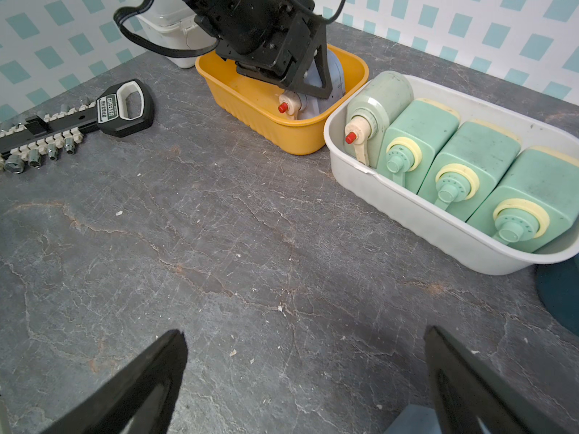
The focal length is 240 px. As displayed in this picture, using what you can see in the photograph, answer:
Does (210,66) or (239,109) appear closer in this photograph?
(239,109)

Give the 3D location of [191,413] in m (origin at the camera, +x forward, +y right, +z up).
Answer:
(0.210, -0.080, -0.152)

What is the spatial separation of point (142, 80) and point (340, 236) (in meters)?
0.48

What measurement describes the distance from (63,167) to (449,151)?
509mm

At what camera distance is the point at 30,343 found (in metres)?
0.25

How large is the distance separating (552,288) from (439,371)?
0.21 m

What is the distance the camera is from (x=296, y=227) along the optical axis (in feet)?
0.94

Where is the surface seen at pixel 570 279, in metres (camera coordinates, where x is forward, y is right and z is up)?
(0.182, 0.225, -0.046)

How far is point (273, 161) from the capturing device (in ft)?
1.12

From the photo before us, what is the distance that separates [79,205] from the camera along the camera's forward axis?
1.099 ft

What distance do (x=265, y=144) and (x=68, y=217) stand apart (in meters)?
0.27

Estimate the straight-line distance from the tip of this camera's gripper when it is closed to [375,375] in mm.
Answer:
153

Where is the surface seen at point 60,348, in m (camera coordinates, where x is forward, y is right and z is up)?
(0.248, -0.218, -0.117)

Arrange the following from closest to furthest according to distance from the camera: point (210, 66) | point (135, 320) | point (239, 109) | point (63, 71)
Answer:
1. point (135, 320)
2. point (239, 109)
3. point (210, 66)
4. point (63, 71)

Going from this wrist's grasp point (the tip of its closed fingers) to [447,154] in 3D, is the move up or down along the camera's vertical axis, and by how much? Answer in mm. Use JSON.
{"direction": "up", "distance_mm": 103}

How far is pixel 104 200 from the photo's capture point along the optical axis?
336 mm

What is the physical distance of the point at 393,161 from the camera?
0.24 metres

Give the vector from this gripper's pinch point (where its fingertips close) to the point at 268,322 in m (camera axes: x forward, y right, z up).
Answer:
(0.142, -0.025, -0.047)

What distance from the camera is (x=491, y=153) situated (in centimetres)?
21.0

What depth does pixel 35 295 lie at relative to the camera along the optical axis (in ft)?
0.91

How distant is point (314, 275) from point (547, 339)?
213mm

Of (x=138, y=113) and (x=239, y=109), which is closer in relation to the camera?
(x=239, y=109)

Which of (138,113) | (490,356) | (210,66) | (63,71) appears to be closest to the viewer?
(490,356)

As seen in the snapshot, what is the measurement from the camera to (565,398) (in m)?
0.19

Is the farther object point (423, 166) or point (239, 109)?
point (239, 109)

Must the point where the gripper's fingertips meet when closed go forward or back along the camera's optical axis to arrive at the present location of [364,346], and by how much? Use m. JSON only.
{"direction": "forward", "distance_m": 0.124}

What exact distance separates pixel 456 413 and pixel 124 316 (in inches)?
11.21
